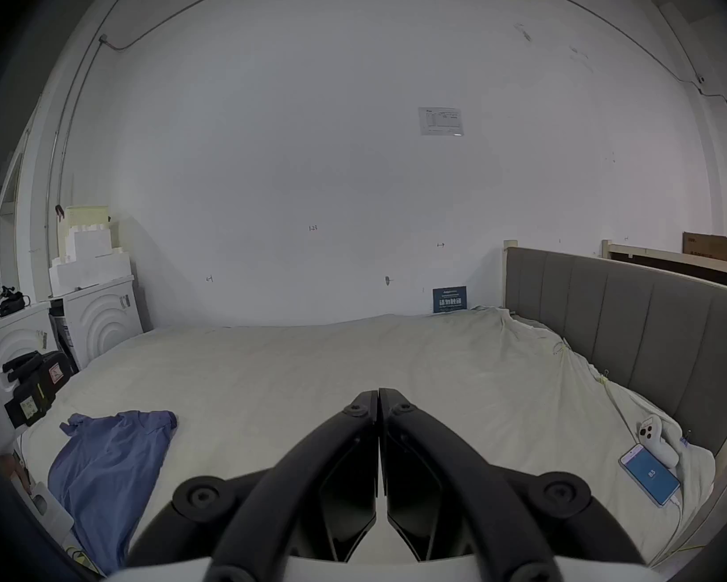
Operator: How far does pixel (521, 449) lie from the point of view of this shot? Answer in a sentence.
Robot: Seen from the camera, pixel (521, 449) lies at a depth of 0.347 metres.
Operator: Estimate the distance from the camera to pixel (588, 199). Tell me briefly.
Robot: Looking through the camera, pixel (588, 199) is about 1.051 metres away.
Operator: Report the depth value at pixel (467, 264). Tell me briefly.
Robot: The camera sees pixel (467, 264) at a depth of 1.181 metres.
